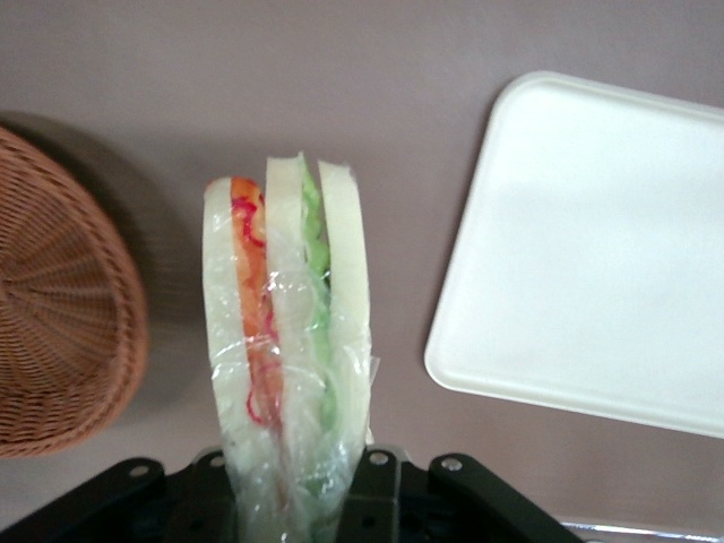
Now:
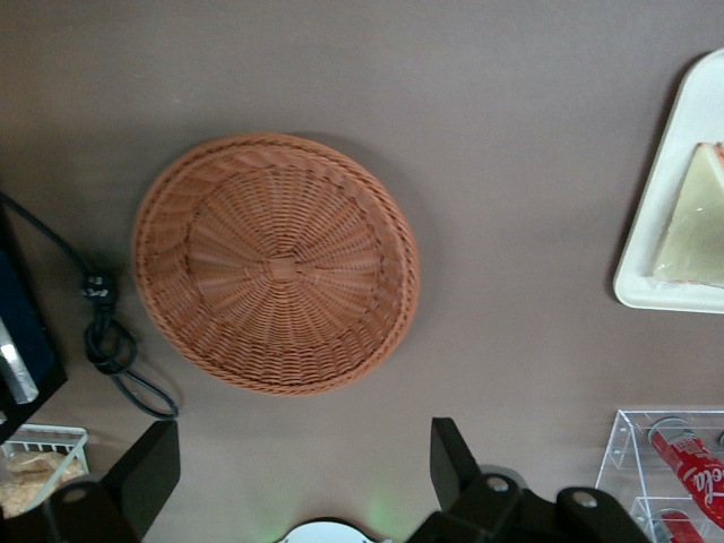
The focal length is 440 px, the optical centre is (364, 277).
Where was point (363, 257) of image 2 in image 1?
[94, 284]
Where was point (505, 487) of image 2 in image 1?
on the gripper
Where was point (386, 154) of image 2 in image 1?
[125, 154]
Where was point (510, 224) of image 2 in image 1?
hidden
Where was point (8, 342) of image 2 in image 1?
out of view
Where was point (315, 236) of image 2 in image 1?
[27, 251]
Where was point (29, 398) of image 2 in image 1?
out of view
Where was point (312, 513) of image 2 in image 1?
out of view
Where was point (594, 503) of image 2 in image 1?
on the gripper
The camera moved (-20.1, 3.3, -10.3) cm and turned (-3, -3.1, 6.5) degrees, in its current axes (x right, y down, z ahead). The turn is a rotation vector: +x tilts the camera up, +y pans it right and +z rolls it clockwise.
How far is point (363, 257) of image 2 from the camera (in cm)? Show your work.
Same point in image 1: (94, 284)
Lens distortion: small
Without the rotation = (94, 284) rotated by (3, 3.1, -6.5) degrees = (127, 289)
Parallax in x = 127 − 363 = -236 px
Pixels from centre = 127 − 364 = -237 px
Depth = (focal length × move right − pixels from centre × move ahead) / parallax = (440 × (-20.1) − (-237) × (-10.3)) / (-236) = (-8844 − 2441.1) / (-236) = -11285.1 / (-236) = 47.8 cm
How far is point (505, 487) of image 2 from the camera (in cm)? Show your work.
Same point in image 1: it moves with the camera, so can't triangulate
Depth ≈ 10.4 cm
